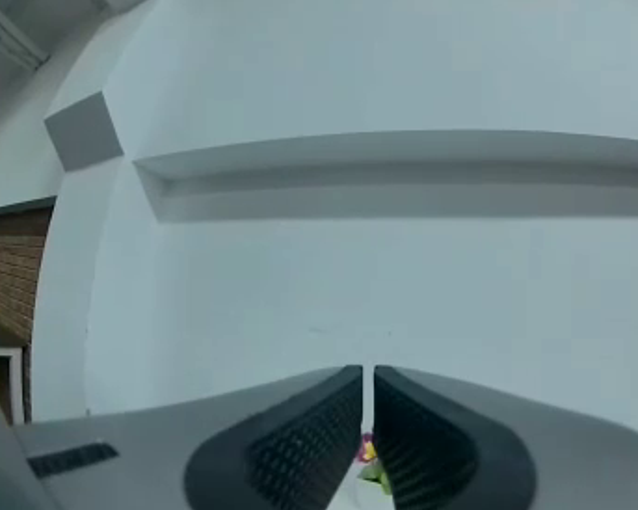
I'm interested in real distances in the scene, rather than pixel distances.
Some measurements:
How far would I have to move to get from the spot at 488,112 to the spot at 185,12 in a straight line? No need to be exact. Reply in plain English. The Euclidean distance from the spot at 488,112 to the spot at 185,12 measures 1176 millimetres.
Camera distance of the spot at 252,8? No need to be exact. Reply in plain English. The z-distance from the camera to the spot at 252,8 is 827 millimetres.
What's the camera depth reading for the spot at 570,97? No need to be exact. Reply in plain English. Looking through the camera, the spot at 570,97 is about 461 millimetres away.
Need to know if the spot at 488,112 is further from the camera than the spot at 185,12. No
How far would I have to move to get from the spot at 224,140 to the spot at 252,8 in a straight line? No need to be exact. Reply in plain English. The actual distance between the spot at 224,140 and the spot at 252,8 is close to 627 millimetres.
